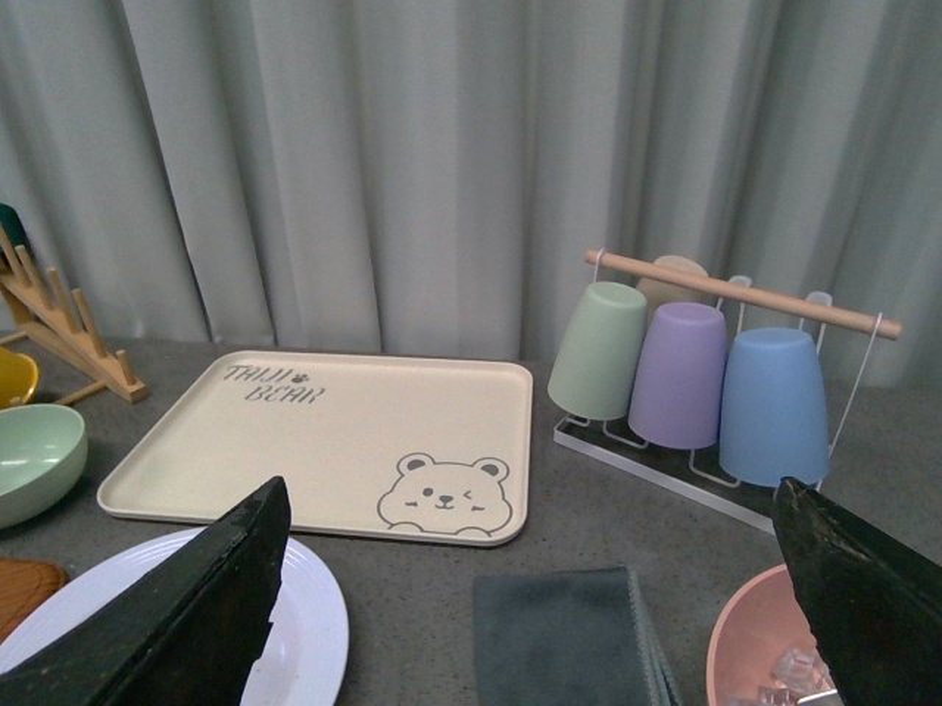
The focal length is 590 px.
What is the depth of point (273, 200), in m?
0.667
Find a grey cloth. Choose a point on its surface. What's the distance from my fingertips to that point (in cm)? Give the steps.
Where the fingertips would meet: pixel (518, 492), depth ≈ 10.0 cm
Grey cloth: pixel (567, 639), depth ≈ 38.2 cm
Ahead = object depth - fingertip depth = 38.2 - 10.0 = 28.2 cm
Right of the fingertips ≈ 5.5 cm
Down from the fingertips ≈ 16.0 cm
Total distance = √(ahead² + right² + down²) = √(28.2² + 5.5² + 16.0²) = 32.9 cm
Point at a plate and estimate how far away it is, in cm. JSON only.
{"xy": [299, 669], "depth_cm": 35.5}
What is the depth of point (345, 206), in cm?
64.1
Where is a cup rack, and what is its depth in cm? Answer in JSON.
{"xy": [607, 441], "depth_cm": 56.0}
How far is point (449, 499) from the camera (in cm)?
51.0
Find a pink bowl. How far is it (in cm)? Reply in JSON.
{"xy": [746, 640], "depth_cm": 32.4}
